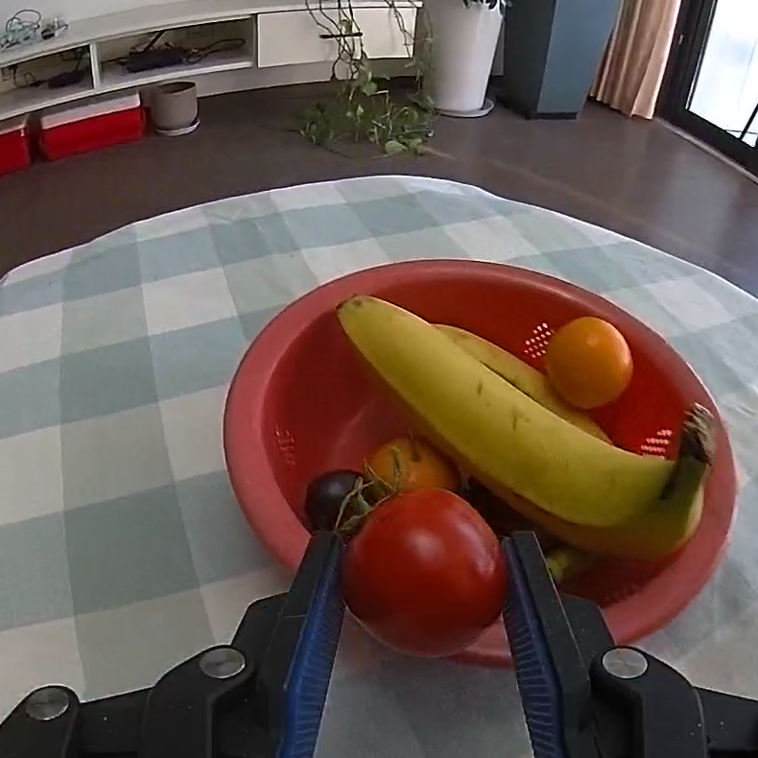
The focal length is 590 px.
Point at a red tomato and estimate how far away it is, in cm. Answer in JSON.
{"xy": [426, 570], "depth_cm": 10.6}
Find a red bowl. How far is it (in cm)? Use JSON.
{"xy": [258, 399], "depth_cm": 22.9}
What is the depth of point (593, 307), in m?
0.290
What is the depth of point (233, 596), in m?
0.225
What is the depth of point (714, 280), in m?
0.442
